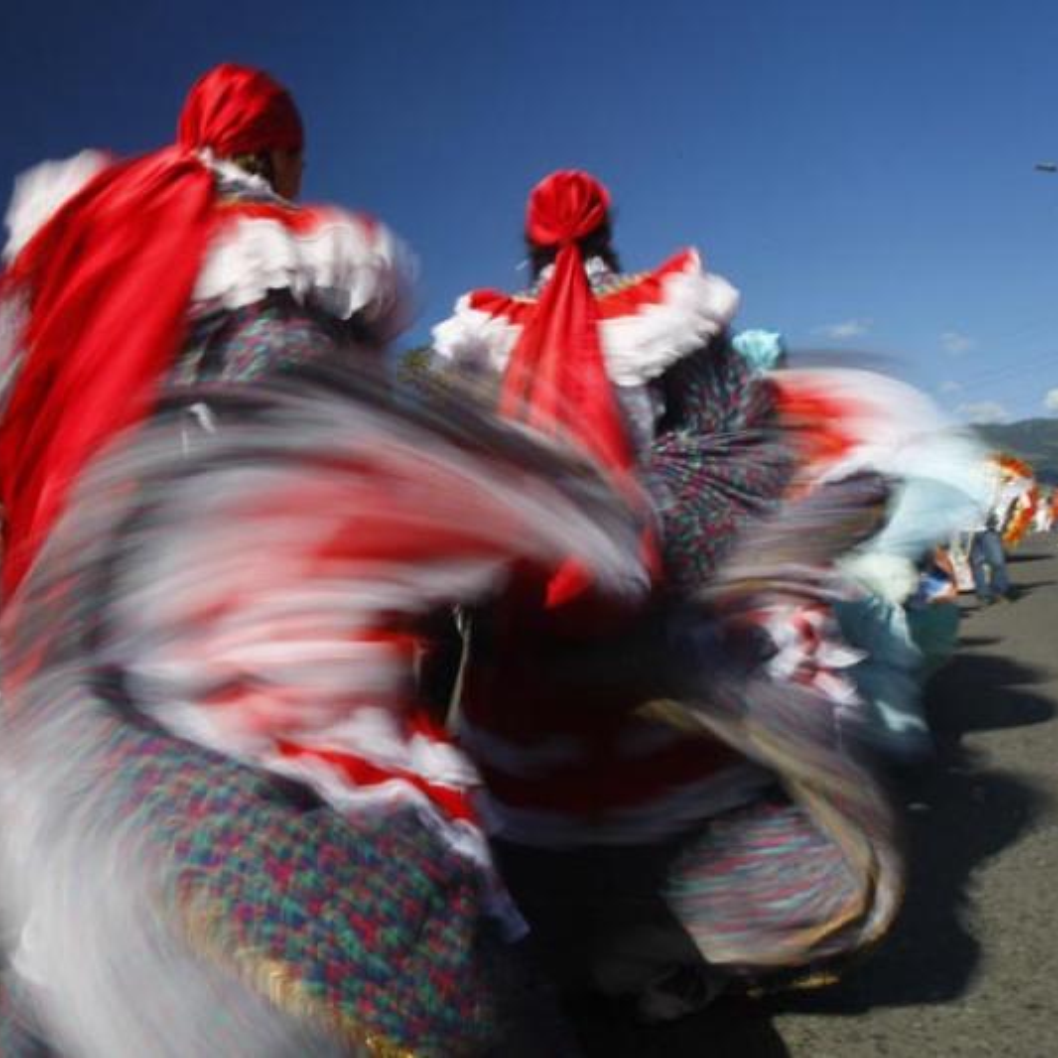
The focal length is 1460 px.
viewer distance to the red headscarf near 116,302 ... 2.21 meters
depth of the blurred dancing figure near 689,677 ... 2.71 meters
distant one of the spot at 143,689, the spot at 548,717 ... The spot at 548,717
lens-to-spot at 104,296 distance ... 2.23 meters
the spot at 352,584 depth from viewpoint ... 2.01 meters
